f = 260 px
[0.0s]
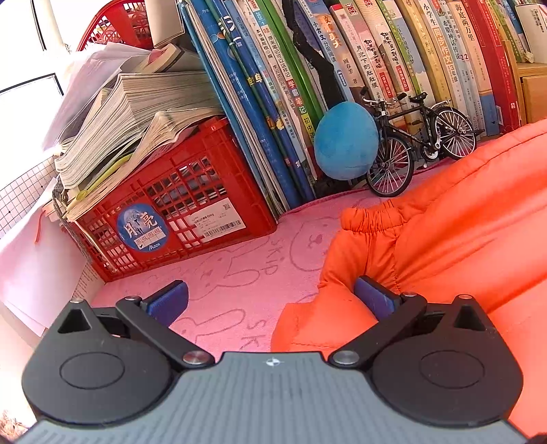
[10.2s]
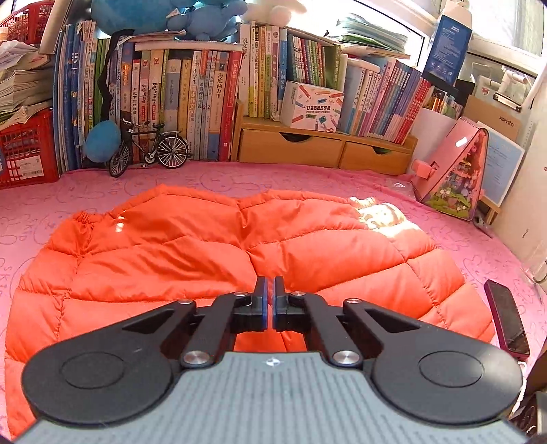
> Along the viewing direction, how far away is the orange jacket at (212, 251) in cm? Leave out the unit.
19.7
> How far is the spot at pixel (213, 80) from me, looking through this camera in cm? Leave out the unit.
41.8
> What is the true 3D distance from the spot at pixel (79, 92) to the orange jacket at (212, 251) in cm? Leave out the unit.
38.4
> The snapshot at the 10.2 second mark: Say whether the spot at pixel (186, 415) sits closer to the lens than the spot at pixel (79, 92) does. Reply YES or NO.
YES
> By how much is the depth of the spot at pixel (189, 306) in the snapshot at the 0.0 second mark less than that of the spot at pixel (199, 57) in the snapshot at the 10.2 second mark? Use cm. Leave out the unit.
14.8
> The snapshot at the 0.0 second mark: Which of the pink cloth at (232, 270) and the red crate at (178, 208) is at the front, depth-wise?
pink cloth
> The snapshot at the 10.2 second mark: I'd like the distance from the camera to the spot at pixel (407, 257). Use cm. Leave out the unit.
22.4
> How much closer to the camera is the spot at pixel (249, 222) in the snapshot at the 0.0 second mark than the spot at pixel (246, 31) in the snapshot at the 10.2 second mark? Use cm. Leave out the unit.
11.3
